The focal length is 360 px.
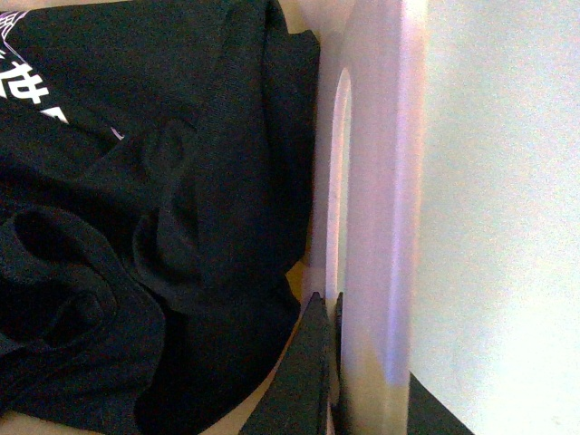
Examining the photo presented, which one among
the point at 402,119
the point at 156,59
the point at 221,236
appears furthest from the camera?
the point at 156,59

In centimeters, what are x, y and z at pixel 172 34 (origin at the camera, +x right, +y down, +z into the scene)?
(-6.6, -10.5, 20.1)

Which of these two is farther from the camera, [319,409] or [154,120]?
[154,120]

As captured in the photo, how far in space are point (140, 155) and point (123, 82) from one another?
0.141 ft

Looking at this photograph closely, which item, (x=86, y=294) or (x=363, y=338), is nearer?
(x=363, y=338)

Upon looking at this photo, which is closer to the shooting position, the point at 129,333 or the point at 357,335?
the point at 357,335

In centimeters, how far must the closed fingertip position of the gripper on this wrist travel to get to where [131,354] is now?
16.9

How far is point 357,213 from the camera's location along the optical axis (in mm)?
73

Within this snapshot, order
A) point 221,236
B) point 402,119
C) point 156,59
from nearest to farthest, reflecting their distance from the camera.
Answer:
point 402,119 → point 221,236 → point 156,59

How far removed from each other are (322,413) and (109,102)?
224mm

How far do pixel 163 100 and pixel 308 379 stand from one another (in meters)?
0.19

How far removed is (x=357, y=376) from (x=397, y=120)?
0.160ft

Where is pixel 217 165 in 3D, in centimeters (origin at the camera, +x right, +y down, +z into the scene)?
(-2.9, -2.3, 14.4)

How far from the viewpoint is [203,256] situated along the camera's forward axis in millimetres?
154

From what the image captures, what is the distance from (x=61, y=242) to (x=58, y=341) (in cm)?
6.0

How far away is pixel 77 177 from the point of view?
8.75 inches

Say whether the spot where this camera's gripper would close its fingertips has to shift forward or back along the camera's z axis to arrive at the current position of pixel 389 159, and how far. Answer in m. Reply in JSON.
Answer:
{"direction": "back", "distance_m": 0.041}

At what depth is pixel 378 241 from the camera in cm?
6.4

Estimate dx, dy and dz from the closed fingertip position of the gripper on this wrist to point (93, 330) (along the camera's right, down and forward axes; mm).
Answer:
(-126, 43, 115)

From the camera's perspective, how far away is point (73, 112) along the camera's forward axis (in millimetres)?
230

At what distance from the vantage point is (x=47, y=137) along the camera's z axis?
0.753 feet

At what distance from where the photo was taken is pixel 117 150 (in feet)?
0.71

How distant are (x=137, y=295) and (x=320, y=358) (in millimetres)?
175

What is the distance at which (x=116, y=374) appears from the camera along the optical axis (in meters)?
0.22

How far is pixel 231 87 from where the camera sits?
0.14m

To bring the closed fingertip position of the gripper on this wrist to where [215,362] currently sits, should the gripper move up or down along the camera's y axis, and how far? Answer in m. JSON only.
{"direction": "down", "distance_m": 0.058}

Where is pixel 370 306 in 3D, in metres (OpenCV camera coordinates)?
(0.015, 0.016, 0.067)
